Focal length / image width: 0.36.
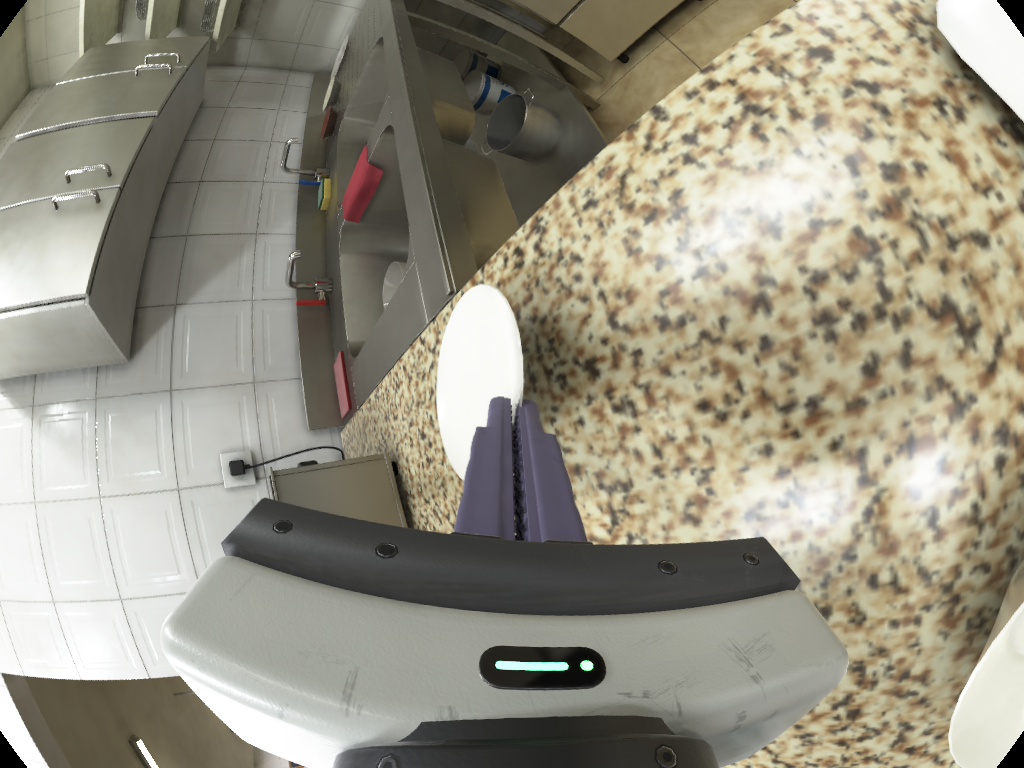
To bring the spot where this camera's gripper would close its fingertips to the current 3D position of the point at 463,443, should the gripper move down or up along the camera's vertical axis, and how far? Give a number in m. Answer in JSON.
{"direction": "down", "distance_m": 0.025}

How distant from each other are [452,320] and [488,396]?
3.06 inches

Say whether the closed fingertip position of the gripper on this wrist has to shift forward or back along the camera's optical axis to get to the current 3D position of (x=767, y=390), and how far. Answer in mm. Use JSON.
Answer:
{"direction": "back", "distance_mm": 55}

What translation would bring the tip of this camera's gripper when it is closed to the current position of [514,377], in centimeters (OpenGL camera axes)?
(0.2, 2.3, 0.2)

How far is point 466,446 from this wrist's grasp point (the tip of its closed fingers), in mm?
71

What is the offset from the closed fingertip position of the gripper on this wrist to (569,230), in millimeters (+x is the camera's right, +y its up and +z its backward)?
(41, 127, -37)

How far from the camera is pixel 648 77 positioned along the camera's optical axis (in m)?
0.996

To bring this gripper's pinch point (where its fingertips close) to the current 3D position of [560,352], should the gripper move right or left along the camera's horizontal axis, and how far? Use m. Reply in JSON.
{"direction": "right", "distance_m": 0.035}

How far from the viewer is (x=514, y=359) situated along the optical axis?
0.675 feet

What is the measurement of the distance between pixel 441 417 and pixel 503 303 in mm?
125

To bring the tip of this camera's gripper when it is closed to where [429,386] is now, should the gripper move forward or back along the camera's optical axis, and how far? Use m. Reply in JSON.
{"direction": "forward", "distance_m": 0.224}

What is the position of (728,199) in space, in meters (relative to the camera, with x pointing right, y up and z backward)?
(0.113, 0.096, -0.155)

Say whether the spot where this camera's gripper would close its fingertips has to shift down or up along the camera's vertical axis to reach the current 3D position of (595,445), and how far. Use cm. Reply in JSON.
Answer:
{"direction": "down", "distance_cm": 2.2}

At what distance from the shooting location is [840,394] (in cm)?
12.3

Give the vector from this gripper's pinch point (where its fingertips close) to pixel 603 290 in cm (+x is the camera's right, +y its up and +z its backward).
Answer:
(5.9, 7.9, -2.1)

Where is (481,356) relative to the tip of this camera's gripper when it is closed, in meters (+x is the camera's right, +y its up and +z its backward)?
(-0.021, 0.038, -0.048)

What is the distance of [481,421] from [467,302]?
0.086 m

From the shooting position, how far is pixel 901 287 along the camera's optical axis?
0.306 ft

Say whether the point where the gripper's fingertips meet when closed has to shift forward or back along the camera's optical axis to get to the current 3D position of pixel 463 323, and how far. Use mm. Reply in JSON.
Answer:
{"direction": "forward", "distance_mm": 67}

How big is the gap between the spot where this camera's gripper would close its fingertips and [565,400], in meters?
0.068
